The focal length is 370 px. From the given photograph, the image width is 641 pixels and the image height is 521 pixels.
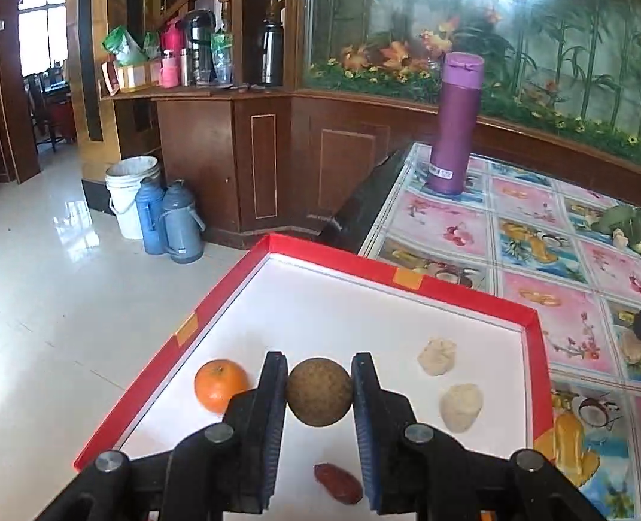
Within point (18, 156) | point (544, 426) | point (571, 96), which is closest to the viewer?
point (544, 426)

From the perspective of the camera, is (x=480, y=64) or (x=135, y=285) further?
(x=135, y=285)

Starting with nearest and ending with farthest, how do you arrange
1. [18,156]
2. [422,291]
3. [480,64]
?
[422,291], [480,64], [18,156]

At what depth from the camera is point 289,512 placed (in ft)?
0.542

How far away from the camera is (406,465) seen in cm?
7.0

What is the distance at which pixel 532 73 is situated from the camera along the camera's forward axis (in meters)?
1.110

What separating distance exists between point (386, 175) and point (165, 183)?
140.5cm

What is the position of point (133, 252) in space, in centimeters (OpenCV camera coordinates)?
(-92.7, -4.3, 167.0)

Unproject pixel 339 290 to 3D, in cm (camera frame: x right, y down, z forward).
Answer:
(1.7, 2.6, 32.3)

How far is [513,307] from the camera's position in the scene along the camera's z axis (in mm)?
290

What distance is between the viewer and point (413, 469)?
6.9 centimetres

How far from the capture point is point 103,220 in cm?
191.7

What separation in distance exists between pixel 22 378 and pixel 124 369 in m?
0.450

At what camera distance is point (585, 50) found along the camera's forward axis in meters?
0.969

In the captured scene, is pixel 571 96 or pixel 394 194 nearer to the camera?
pixel 394 194

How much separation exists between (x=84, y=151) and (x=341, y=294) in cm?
219.5

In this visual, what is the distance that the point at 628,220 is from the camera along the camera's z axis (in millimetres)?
452

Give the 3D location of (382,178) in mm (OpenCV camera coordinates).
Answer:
(100, -133, 582)

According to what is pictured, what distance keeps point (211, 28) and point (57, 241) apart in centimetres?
142.0

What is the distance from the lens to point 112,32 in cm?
129.3

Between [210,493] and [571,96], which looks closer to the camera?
[210,493]

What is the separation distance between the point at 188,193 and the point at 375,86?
2.922 feet

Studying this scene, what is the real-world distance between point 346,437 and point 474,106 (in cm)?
47.3
